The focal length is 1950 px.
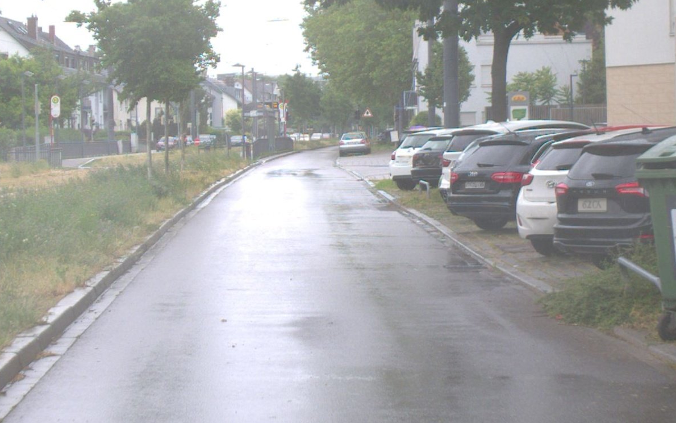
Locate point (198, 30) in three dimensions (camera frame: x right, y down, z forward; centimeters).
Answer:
(-309, -399, 4296)

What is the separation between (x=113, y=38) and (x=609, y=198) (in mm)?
24239

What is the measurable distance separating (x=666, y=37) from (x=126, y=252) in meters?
40.9

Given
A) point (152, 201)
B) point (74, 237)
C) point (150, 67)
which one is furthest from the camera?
point (150, 67)

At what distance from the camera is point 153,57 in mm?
41869

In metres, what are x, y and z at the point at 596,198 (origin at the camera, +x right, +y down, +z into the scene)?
(2.58, -0.14, 19.53)

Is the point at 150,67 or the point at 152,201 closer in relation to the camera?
the point at 152,201

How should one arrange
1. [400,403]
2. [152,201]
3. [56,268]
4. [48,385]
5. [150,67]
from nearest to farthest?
[400,403] < [48,385] < [56,268] < [152,201] < [150,67]

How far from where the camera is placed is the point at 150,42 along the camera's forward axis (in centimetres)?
4212

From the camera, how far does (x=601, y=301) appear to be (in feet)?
51.7

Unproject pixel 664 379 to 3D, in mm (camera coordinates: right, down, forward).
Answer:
(1991, 1017, 11979)

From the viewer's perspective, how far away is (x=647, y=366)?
12.8 m

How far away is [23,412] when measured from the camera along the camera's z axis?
10.5m

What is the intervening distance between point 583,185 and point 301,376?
26.2 ft

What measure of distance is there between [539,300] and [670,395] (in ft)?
21.0

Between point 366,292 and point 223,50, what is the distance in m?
30.7

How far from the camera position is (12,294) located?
52.1ft

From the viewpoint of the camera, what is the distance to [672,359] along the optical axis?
1325cm

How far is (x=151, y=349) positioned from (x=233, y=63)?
42.4m

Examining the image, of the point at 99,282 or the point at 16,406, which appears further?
the point at 99,282

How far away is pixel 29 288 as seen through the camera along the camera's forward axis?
16.7m

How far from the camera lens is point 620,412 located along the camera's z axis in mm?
10601

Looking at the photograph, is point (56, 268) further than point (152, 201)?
No
